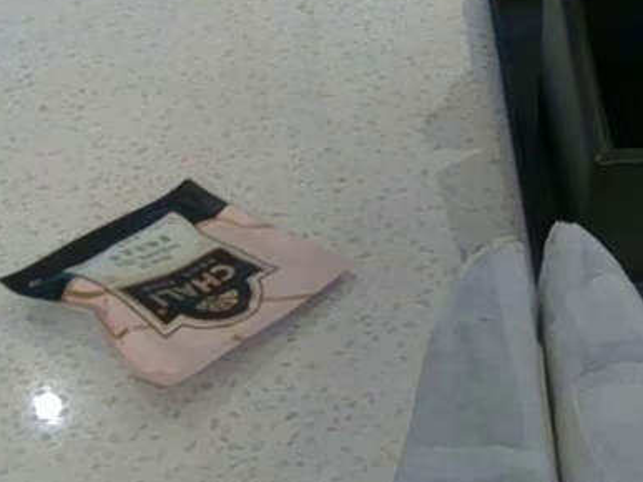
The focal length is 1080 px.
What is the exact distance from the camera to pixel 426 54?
1.666ft

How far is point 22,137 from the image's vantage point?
0.482m

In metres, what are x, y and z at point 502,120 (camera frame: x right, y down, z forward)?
(0.077, -0.051, 0.462)

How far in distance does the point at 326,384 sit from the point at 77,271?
0.331ft

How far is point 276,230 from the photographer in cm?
41.3

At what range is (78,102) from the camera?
1.638 feet

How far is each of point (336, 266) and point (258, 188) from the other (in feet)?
0.208

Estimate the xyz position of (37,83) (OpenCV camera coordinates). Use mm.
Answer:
(-128, -70, 514)

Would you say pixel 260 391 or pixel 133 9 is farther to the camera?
pixel 133 9

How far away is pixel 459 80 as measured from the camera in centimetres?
48.8

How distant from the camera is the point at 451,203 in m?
0.422

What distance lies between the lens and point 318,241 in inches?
16.19

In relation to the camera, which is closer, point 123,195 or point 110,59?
point 123,195

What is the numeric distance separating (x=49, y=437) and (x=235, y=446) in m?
0.060

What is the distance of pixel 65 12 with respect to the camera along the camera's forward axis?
0.566 metres

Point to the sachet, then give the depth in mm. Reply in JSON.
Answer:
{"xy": [176, 280], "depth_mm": 389}

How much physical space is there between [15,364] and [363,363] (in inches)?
4.66

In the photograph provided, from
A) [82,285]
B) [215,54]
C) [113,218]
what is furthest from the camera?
[215,54]
